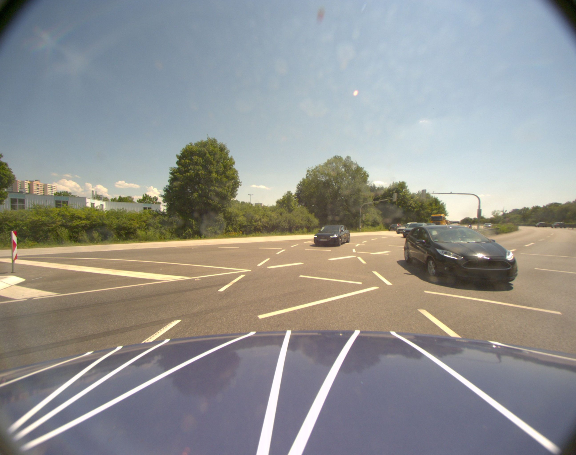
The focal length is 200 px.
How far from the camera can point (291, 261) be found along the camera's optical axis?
9.22 metres

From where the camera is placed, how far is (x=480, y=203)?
25760 mm

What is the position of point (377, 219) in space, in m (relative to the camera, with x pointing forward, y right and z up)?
(47.53, 20.80, 2.36)

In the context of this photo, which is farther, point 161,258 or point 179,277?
point 161,258

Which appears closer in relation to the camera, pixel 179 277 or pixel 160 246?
pixel 179 277

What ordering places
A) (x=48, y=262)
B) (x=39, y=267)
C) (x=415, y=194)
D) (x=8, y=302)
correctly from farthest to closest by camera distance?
(x=415, y=194) → (x=48, y=262) → (x=39, y=267) → (x=8, y=302)

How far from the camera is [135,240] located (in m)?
21.3

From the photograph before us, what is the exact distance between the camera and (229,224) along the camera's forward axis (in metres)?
27.9

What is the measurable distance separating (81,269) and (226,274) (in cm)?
621

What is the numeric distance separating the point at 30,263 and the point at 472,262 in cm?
1722

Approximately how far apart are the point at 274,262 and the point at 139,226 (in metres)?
20.3

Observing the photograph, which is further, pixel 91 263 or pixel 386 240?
pixel 386 240

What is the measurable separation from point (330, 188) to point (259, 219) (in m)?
19.0

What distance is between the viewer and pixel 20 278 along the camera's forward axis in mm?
6763

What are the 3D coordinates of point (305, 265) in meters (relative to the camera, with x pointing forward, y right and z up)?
(8.40, 0.69, -1.47)

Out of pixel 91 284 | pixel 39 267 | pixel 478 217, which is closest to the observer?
pixel 91 284

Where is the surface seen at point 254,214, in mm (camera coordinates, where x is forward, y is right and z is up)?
(28934, -4929, 2103)

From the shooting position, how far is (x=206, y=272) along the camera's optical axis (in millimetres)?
7436

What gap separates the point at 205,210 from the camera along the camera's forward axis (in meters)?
29.0

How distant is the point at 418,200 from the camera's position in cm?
5133

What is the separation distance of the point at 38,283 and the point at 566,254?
71.0ft

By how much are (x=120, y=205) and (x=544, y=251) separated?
72.2m

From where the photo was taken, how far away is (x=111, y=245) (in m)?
18.3
